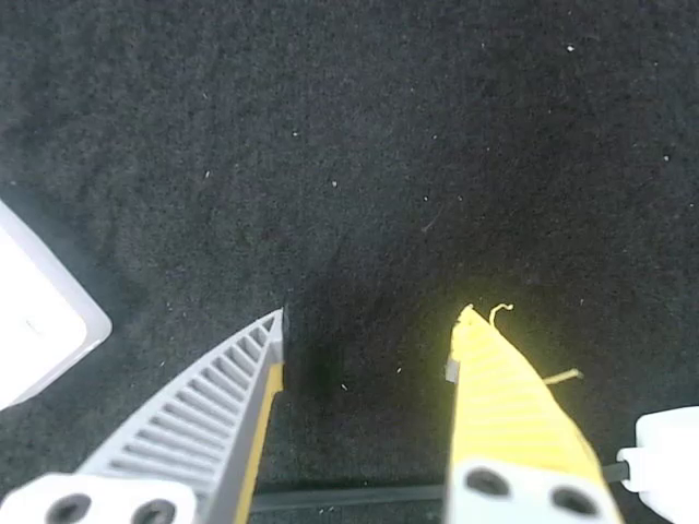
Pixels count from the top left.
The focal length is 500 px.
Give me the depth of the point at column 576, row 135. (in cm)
15.8 centimeters from the camera.
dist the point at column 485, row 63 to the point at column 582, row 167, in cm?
They're about 4.5 centimeters apart.
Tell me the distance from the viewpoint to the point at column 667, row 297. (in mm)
I'd estimate 158 millimeters.
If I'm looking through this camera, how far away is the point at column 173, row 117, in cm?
About 14.5 centimeters from the camera.
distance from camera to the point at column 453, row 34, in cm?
I'd estimate 15.6 centimeters.
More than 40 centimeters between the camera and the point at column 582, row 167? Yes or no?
no
